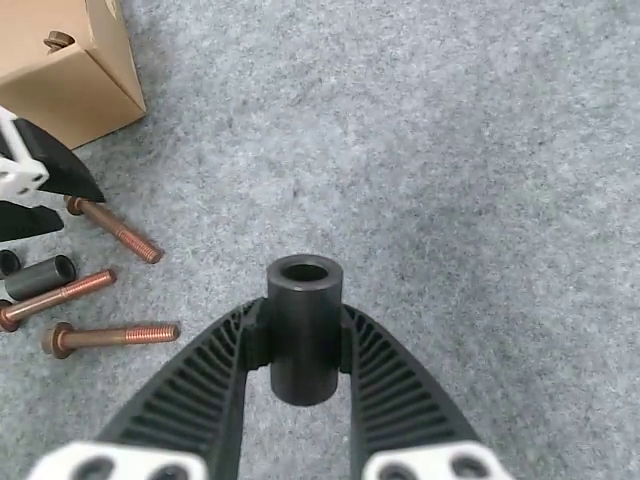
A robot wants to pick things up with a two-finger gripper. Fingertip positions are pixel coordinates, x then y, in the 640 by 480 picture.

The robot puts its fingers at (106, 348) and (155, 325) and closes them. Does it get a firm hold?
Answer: No

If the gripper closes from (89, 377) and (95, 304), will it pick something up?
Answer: Yes

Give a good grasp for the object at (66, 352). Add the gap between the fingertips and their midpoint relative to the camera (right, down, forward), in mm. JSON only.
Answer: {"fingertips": [[109, 368], [120, 310]], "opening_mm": 33, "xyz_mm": [-123, 56, 259]}

